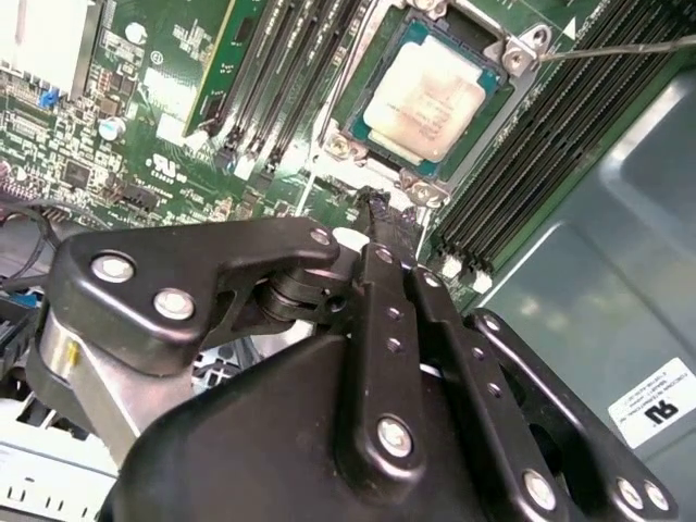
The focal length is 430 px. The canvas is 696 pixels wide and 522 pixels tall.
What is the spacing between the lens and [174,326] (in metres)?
0.07

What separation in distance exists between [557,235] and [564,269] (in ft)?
0.07

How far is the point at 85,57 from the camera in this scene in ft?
0.60

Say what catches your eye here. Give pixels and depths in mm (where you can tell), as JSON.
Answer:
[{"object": "thin wire lever", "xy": [621, 49]}, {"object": "cpu", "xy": [423, 104], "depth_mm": 187}]

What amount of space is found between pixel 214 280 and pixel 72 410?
0.116 feet

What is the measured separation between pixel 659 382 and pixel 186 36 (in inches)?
8.74

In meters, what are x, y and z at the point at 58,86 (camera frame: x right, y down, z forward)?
(-0.125, -0.075, 0.186)

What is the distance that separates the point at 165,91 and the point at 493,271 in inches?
7.21

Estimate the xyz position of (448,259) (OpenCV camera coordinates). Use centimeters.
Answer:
(5.3, 0.0, 22.4)

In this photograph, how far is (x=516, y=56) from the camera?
0.589 ft

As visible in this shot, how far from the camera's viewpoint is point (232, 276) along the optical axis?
90 millimetres

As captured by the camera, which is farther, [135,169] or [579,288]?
[135,169]

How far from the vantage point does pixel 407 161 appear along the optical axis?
0.20 meters

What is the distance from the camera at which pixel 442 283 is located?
0.444 ft

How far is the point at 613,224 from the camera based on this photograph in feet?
0.61

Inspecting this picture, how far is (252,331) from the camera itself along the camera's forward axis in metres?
0.11

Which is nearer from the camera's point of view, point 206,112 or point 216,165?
point 206,112

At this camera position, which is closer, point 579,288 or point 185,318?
point 185,318
